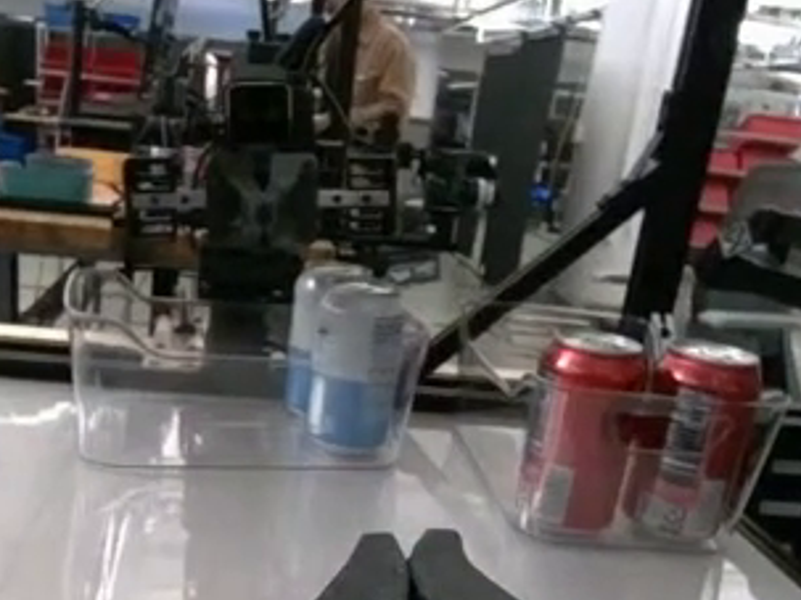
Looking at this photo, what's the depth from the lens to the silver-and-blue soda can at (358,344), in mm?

Somewhere near 624 mm.

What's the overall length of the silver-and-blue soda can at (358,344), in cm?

It comes to about 13 cm.

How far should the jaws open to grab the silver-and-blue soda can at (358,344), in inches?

Best guess: 3 in.

